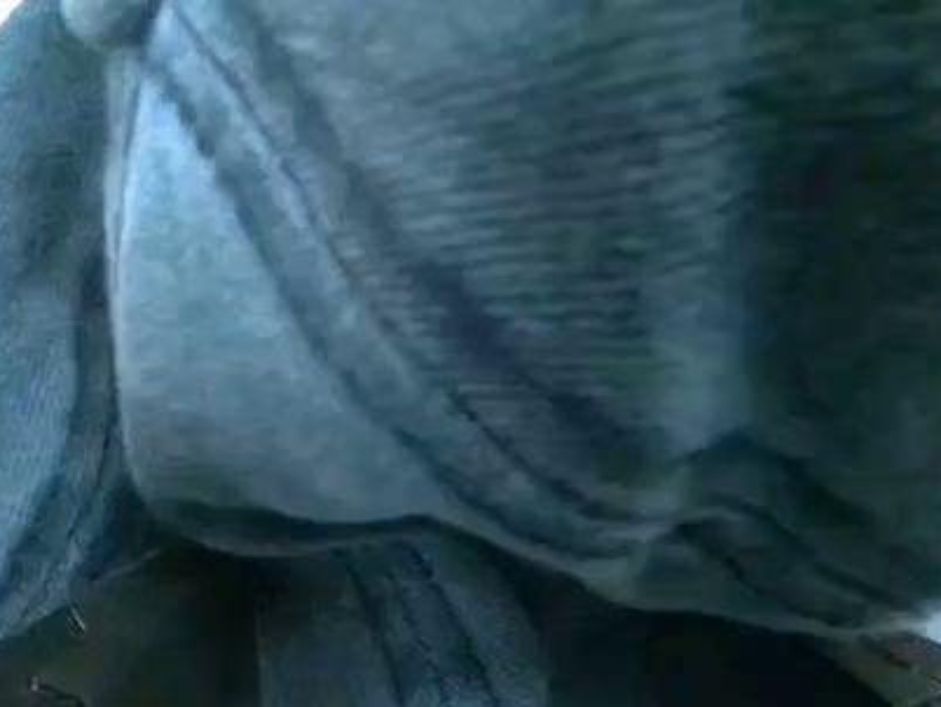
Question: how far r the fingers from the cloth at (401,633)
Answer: Approximately 0.8 inches.

